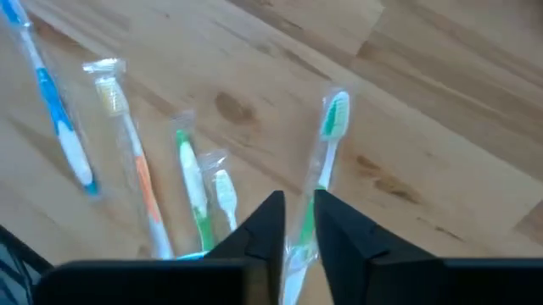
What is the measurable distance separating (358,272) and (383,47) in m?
0.152

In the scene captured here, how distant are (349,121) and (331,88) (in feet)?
0.084

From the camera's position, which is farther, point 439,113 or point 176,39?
point 176,39

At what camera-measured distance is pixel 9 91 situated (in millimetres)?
260

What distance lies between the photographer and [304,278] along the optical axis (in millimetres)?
215

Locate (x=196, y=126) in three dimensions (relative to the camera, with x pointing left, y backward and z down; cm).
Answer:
(6.3, -21.6, -2.0)

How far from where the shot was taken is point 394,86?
0.574 feet

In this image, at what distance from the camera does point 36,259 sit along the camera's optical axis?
0.291 meters

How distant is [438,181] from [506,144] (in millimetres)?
44

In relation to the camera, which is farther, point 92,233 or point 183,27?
point 92,233

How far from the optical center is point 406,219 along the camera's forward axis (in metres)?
0.188

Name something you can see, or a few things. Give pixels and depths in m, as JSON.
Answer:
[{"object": "green-headed wrapped toothbrush", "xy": [335, 120], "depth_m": 0.183}]

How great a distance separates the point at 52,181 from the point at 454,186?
1.142 ft

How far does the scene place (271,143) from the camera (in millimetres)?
203

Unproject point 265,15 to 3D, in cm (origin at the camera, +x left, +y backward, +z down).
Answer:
(0.8, -18.7, -9.4)

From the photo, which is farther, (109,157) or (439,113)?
(109,157)

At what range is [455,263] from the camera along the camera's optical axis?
37 millimetres

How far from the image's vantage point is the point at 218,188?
213mm
